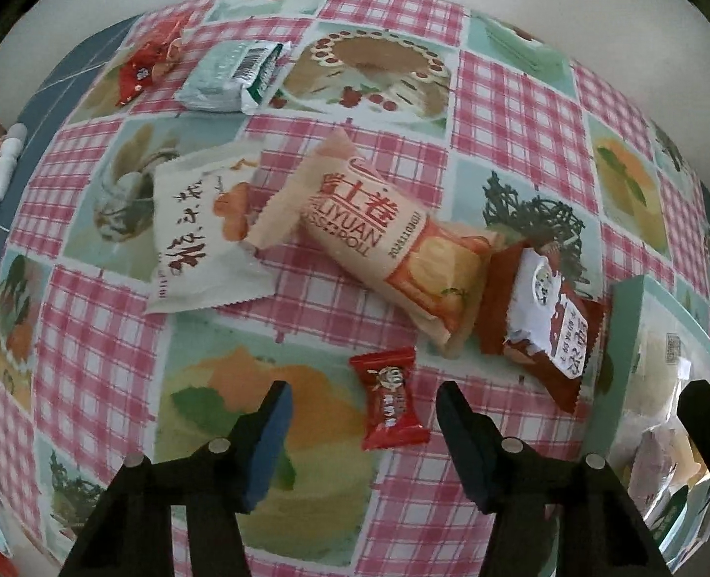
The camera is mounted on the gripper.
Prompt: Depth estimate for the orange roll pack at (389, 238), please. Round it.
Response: 10cm

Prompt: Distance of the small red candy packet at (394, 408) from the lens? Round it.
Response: 11cm

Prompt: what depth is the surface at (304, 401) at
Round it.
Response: 12cm

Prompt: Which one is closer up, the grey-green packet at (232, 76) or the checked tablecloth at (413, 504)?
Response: the checked tablecloth

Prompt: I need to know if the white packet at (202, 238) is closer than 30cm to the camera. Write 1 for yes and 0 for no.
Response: 1

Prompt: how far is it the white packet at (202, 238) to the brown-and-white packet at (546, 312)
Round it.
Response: 15cm

